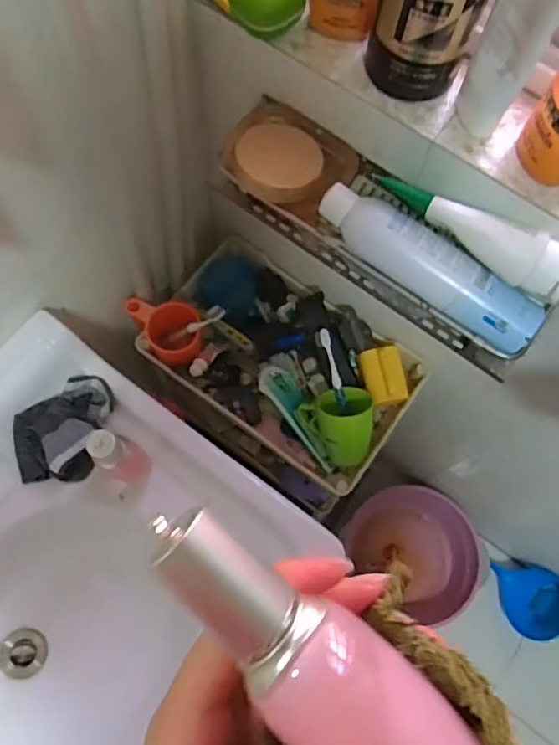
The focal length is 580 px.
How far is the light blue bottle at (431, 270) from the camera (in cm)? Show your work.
Endpoints: (325, 193), (533, 338)
Real size ≈ 24.5 cm
Size in pixels = √((533 - 325)² + (338 - 193)²) = 254 px
Depth = focal length · real size / size in pixels = 580 · 24.5 / 254 = 55.9 cm
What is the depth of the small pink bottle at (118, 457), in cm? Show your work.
Endpoints: (86, 441), (149, 473)
Real size ≈ 7.9 cm
Size in pixels = √((149 - 86)² + (473 - 441)²) = 71 px
Depth = focal length · real size / size in pixels = 580 · 7.9 / 71 = 64.5 cm
